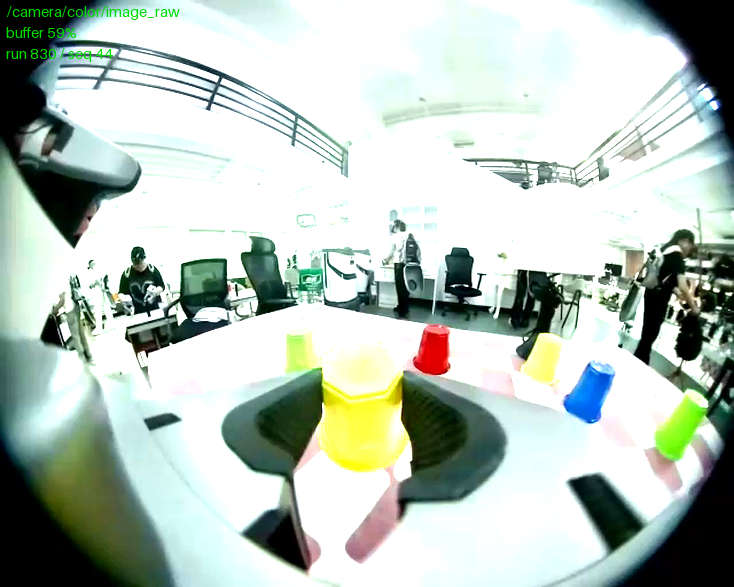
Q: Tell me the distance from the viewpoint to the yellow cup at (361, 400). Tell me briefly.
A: Looks like 0.07 metres.
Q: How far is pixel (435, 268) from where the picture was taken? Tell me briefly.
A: Close to 2.76 metres.
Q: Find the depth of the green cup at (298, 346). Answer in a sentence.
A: It's 0.27 metres away.
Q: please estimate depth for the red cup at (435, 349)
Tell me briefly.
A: Estimated at 0.28 metres.
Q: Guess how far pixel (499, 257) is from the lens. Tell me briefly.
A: 2.53 metres, roughly.
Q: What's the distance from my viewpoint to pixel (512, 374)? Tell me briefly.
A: About 0.25 metres from the camera.
